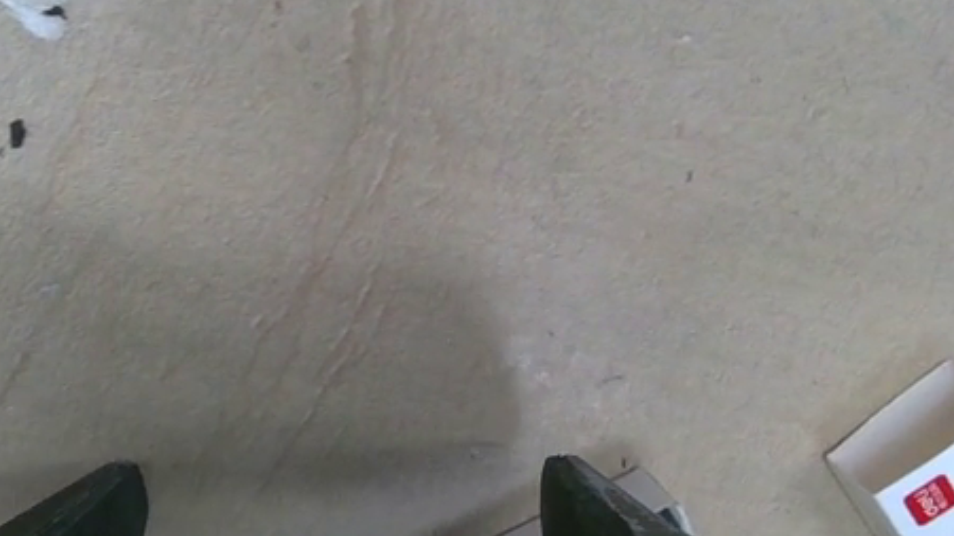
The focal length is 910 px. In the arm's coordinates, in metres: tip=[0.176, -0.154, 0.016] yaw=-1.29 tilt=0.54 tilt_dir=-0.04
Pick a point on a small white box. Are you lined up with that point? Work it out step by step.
Small white box: pixel (942, 467)
Where the gripper would land: (336, 454)
Error right in the image ≈ 0.105 m
Error up in the image ≈ -0.002 m
Image right, in the arm's axes = (cos(yaw), sin(yaw)) = (cos(-1.29), sin(-1.29)) = (0.277, -0.961)
Image up, in the arm's axes = (-sin(yaw), cos(yaw)) = (0.961, 0.277)
Move = error right × image right + error up × image up = 0.105 × (0.277, -0.961) + (-0.002) × (0.961, 0.277) = (0.027, -0.101) m
Target = tip + move = (0.176, -0.154) + (0.027, -0.101) = (0.203, -0.255) m
Length of the move = √(0.027² + (-0.101)²) = 0.105 m
Lined up (within 0.02 m)? 0.105 ≥ 0.02, so no
